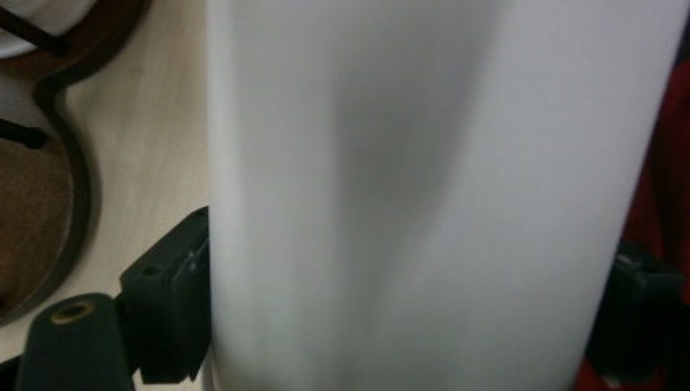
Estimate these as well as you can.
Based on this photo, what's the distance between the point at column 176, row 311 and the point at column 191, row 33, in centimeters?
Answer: 13.5 cm
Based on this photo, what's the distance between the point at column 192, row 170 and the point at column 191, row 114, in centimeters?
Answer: 2.4 cm
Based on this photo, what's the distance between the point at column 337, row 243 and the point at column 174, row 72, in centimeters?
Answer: 13.9 cm
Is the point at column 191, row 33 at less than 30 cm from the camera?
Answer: yes
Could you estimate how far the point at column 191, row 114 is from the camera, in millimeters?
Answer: 151 mm
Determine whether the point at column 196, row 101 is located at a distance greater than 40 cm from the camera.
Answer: no
